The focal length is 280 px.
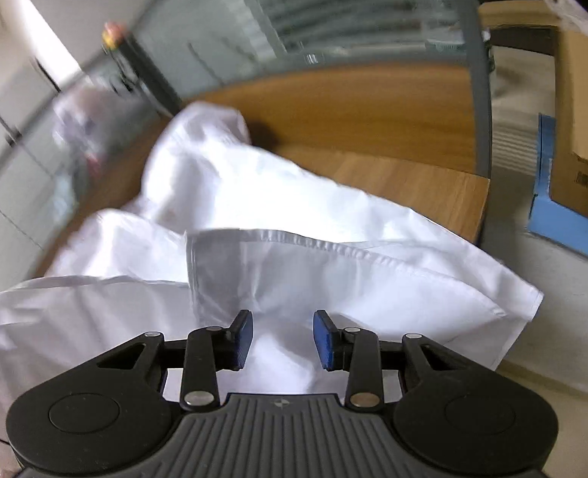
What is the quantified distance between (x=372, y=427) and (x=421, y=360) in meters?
0.032

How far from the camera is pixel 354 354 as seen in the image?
0.256 ft

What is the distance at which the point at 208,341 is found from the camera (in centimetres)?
8.4

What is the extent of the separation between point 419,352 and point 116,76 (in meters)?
0.599

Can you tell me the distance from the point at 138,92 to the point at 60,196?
25.3 centimetres

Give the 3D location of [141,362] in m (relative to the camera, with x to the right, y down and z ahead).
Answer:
(-0.043, 0.034, 0.065)

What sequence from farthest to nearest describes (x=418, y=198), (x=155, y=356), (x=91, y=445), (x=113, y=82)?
(x=113, y=82) → (x=418, y=198) → (x=155, y=356) → (x=91, y=445)

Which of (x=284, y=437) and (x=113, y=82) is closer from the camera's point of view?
(x=284, y=437)

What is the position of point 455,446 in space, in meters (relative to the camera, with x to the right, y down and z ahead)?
(0.030, 0.037, 0.034)

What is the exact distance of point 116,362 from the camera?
0.215ft

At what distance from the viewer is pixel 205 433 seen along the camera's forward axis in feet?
0.136

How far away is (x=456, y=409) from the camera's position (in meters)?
0.044

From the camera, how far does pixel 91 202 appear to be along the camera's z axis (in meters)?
0.445

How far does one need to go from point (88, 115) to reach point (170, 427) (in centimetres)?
57.1

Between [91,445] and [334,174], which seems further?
[334,174]

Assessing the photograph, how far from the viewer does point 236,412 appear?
4.9 cm

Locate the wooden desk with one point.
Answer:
(385, 120)

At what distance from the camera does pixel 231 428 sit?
4.4 cm
